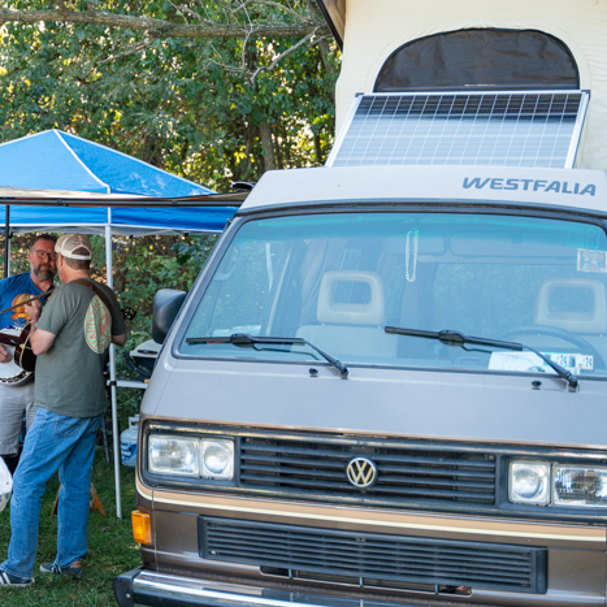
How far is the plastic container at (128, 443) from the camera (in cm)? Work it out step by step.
Opposite edges: (130, 416), (130, 466)
True size ≈ 37.2 cm
Size in pixels = 466 − 416 = 50 px
Focal length ≈ 1050 px
Depth = focal length × true size / size in pixels = 1050 × 37.2 / 50 = 781.2 cm
